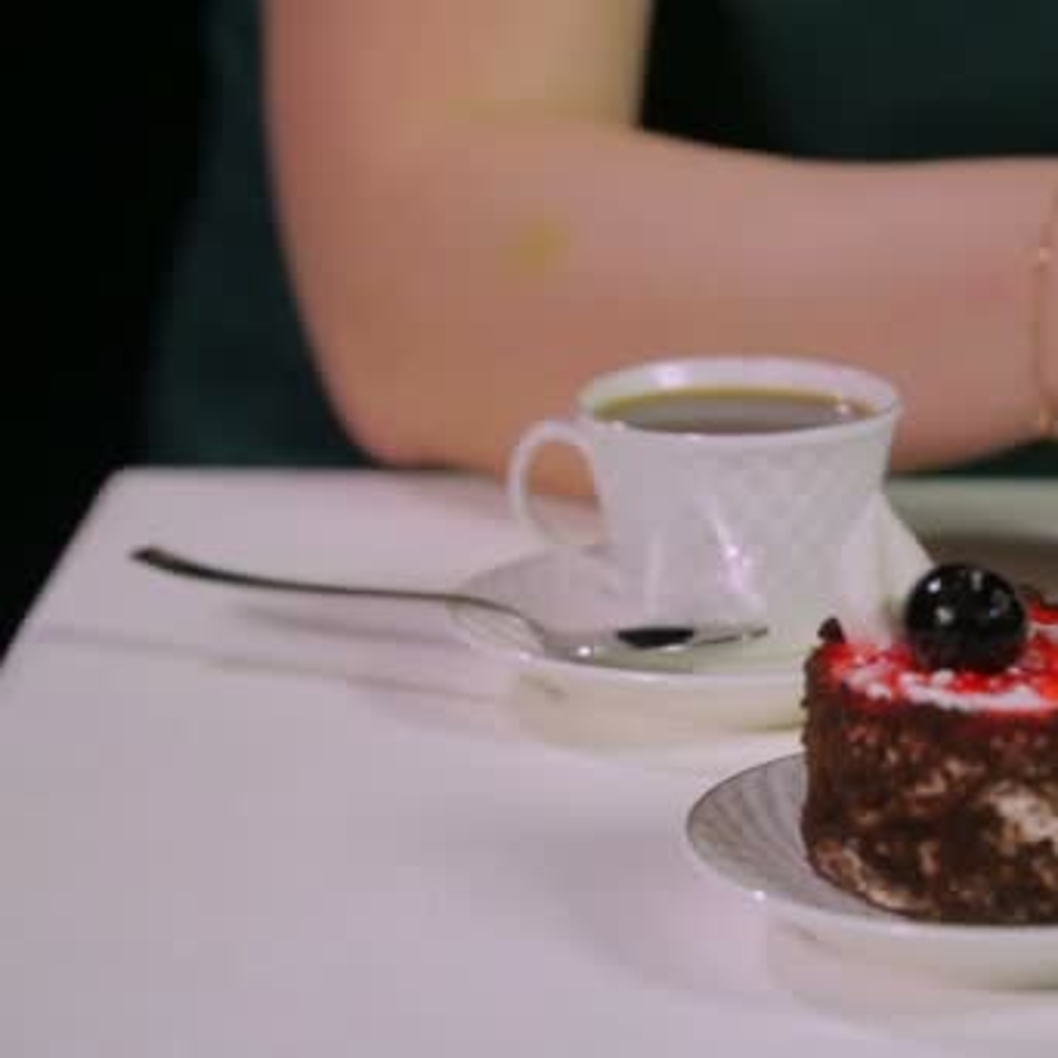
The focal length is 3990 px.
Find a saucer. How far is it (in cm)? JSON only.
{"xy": [997, 954], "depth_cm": 76.3}
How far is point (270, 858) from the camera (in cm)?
85.3
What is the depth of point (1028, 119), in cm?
125.4
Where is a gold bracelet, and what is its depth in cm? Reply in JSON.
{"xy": [1037, 320], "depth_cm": 106.9}
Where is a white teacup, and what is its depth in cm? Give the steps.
Position in the image: (737, 499)
Edge pixels: (515, 453), (917, 546)
Apparent span = √((917 - 515)² + (546 - 453)²) = 413 px
Real span ≈ 9.6 cm
Distance = focal length · real span / apparent span = 3990 · 9.6 / 413 = 92.7 cm
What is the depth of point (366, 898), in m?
0.832
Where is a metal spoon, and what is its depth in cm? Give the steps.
Position in the image: (546, 635)
Edge pixels: (131, 555), (756, 635)
Apparent span = √((756 - 131)² + (635 - 555)²) = 630 px
Real span ≈ 14.8 cm
Distance = focal length · real span / apparent span = 3990 · 14.8 / 630 = 93.7 cm
